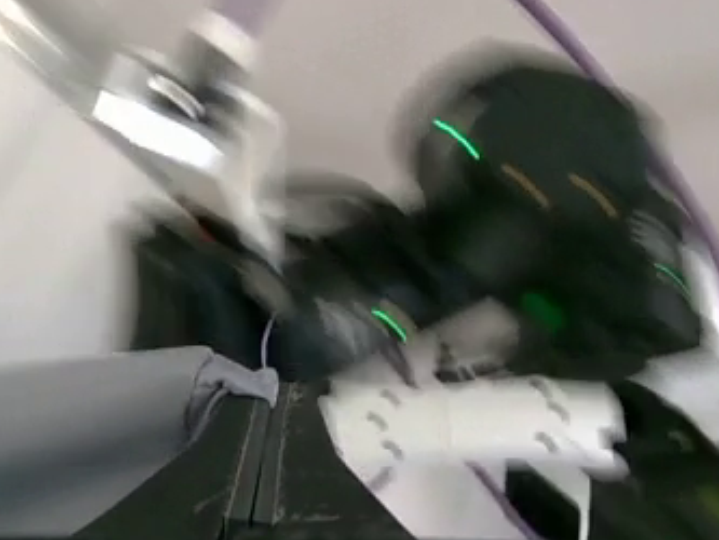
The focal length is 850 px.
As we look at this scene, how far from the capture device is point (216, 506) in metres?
0.09

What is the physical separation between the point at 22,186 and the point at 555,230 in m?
0.50

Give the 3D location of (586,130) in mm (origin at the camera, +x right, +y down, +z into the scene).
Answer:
(68, -42, 261)

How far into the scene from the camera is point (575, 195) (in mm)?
254

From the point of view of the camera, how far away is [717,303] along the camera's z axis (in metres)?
0.37

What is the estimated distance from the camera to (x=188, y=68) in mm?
252

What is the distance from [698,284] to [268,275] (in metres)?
0.18

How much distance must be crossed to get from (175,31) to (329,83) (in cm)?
14.0

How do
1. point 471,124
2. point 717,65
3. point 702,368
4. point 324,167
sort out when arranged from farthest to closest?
point 324,167, point 717,65, point 702,368, point 471,124

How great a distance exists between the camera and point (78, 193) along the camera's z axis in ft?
2.25

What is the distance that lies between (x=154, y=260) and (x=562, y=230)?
0.13m

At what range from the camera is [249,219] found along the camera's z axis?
0.27m

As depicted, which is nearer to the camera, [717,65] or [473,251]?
[473,251]

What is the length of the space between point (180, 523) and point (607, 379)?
0.913ft

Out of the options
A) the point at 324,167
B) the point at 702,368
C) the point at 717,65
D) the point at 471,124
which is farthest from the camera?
the point at 324,167

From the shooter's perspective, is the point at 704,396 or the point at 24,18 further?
the point at 24,18

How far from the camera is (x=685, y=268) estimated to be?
0.33m

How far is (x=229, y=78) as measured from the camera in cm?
25.6

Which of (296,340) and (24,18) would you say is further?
(24,18)

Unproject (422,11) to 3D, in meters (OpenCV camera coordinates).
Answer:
(0.048, -0.198, 0.664)

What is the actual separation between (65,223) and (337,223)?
423 mm

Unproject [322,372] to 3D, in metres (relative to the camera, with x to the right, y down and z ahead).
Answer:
(-0.013, 0.035, 0.290)

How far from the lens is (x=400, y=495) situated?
856 mm
